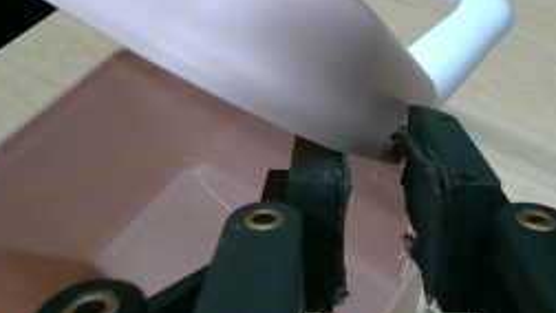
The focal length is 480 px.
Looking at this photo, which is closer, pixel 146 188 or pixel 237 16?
pixel 237 16

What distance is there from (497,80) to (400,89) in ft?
1.10

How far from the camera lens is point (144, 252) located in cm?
36.2

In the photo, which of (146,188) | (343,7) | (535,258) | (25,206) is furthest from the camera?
(146,188)

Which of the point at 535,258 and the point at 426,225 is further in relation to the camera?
the point at 426,225

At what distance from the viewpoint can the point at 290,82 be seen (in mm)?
82

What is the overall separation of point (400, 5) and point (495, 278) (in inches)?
16.94

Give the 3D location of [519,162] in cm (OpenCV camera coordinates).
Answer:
(18.0, 0.5, 34.1)

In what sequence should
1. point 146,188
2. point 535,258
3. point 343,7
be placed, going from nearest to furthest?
point 535,258 < point 343,7 < point 146,188

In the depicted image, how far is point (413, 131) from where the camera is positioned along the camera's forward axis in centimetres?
9.7

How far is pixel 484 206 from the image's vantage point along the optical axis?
0.07 metres

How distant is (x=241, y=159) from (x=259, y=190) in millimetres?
29

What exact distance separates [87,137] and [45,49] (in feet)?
0.88

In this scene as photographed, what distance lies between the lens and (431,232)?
80 mm

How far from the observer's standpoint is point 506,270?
0.07m

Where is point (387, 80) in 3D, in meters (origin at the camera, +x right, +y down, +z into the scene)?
(0.021, -0.015, 0.091)

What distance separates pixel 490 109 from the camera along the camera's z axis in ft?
1.22

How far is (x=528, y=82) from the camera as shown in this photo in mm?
378

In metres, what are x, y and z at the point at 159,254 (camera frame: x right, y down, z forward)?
(-0.082, 0.069, 0.358)

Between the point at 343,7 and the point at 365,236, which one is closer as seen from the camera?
the point at 343,7

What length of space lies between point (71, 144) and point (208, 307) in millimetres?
270

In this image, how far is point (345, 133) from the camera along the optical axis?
0.291 ft
